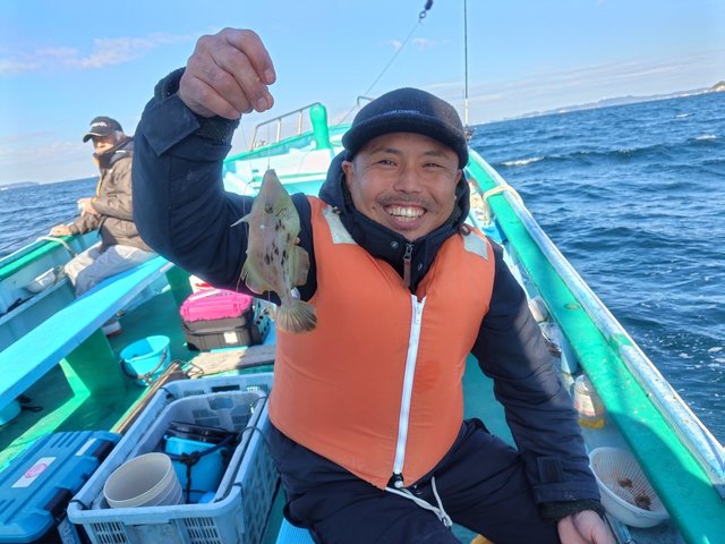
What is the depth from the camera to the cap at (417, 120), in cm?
78.5
